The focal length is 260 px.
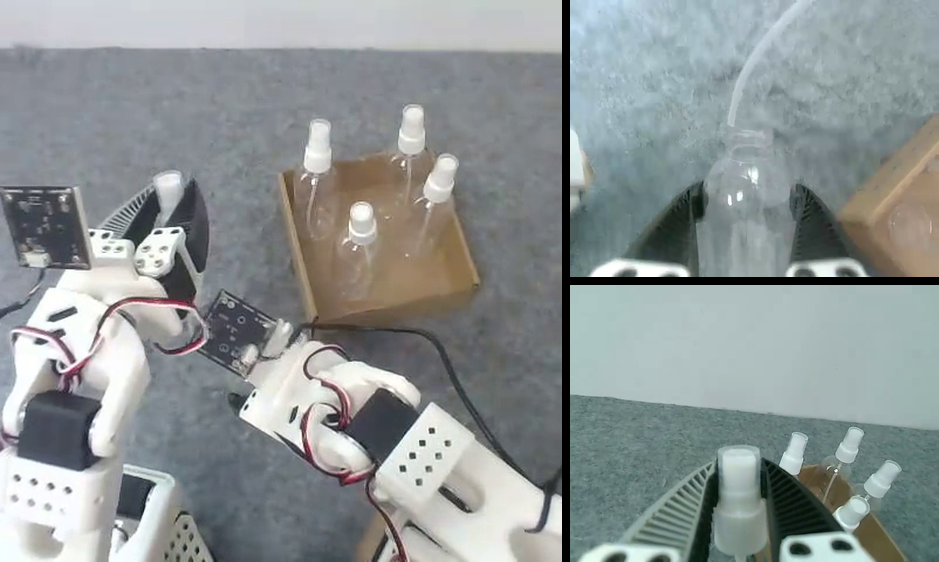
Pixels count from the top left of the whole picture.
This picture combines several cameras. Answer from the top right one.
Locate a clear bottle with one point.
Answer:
(745,189)

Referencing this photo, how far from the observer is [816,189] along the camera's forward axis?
0.699 ft

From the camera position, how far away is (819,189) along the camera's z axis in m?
0.21

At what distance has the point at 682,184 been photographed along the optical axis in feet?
0.66

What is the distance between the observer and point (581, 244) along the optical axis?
18.4 cm

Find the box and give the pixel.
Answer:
(892, 196)

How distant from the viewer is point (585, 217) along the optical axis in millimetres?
188
